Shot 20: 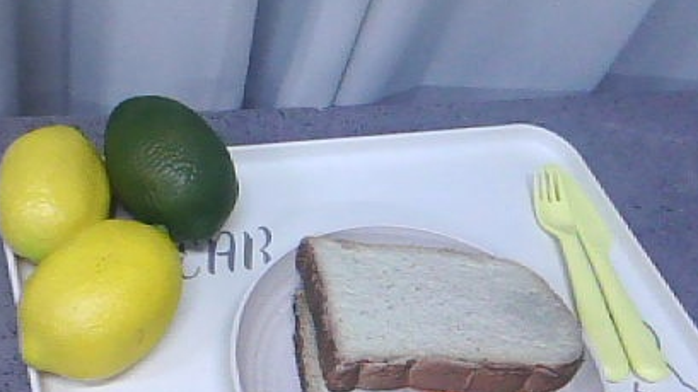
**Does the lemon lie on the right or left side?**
left

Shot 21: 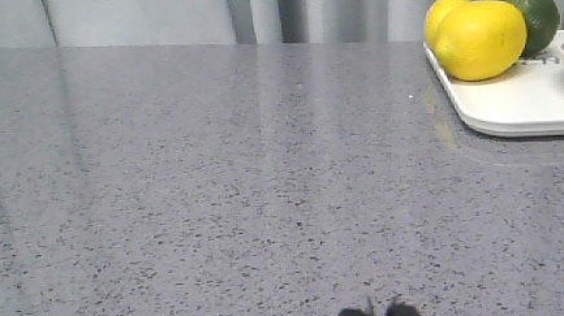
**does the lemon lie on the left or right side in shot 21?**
right

